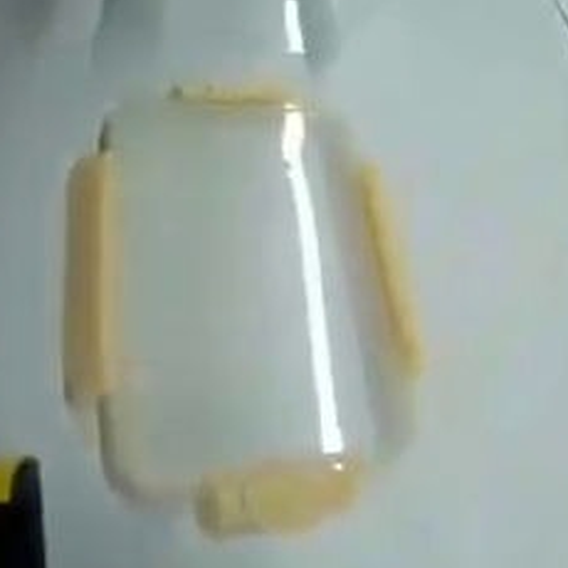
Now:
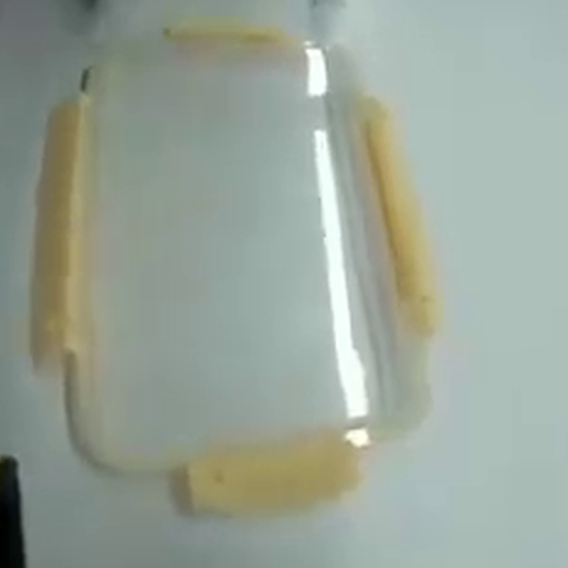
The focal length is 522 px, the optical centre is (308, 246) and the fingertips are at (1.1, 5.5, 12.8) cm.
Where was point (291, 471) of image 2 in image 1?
[295, 494]
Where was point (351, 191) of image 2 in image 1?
[347, 240]
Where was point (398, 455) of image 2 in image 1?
[390, 479]
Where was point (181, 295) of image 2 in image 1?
[198, 338]
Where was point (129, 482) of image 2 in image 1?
[153, 507]
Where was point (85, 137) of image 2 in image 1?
[109, 195]
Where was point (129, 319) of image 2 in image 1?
[153, 361]
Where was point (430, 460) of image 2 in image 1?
[420, 483]
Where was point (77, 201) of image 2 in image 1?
[106, 259]
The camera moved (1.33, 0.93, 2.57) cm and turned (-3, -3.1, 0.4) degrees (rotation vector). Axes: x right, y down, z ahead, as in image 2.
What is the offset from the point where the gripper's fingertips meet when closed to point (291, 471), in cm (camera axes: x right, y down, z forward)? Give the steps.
In image 1: (295, 494)
Lens distortion: large, but it has little effect on this depth
Corrected for the turn = (295, 494) rotated by (3, 3.1, -0.4) degrees = (325, 461)
Disparity in x = 325 − 291 = 34 px
Pixels from centre = 325 − 308 = 17 px
Depth = (focal length × move right − pixels from centre × move ahead) ÷ disparity = (522 × 1.33 − 17 × 2.57) ÷ 34 = (694.26 − 43.69) ÷ 34 = 650.57 ÷ 34 = 19.1 cm
Right of the camera ≈ -0.6 cm
Down from the camera ≈ 8.8 cm
Offset = (right, down, depth) − fingertips = (-0.6, 8.8, 19.1) − (1.1, 5.5, 12.8) = (-1.7, 3.3, 6.3) cm
If I closed now, would that point be between the fingertips? no
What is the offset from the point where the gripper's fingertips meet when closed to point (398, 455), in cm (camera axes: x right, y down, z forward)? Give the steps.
In image 1: (390, 479)
Lens distortion: large, but it has little effect on this depth
Corrected for the turn = (390, 479) rotated by (3, 3.1, -0.4) degrees = (419, 448)
Disparity in x = 419 − 398 = 21 px
Pixels from centre = 419 − 308 = 111 px
Depth = (focal length × move right − pixels from centre × move ahead) ÷ disparity = (522 × 1.33 − 111 × 2.57) ÷ 21 = (694.26 − 285.27) ÷ 21 = 408.99 ÷ 21 = 19.5 cm
Right of the camera ≈ 3.6 cm
Down from the camera ≈ 8.4 cm
Offset = (right, down, depth) − fingertips = (3.6, 8.4, 19.5) − (1.1, 5.5, 12.8) = (2.5, 2.9, 6.7) cm
If I closed now, would that point be between the fingertips? no
